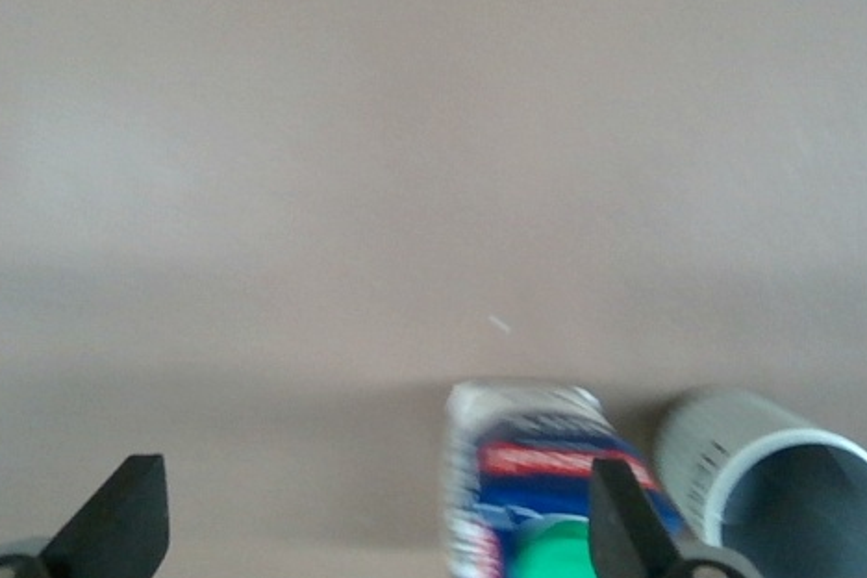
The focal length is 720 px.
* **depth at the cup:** 37.3 cm
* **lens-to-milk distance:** 25.1 cm
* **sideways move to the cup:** 20.6 cm to the right
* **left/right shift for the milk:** 5.1 cm to the right
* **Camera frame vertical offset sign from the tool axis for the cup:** Down
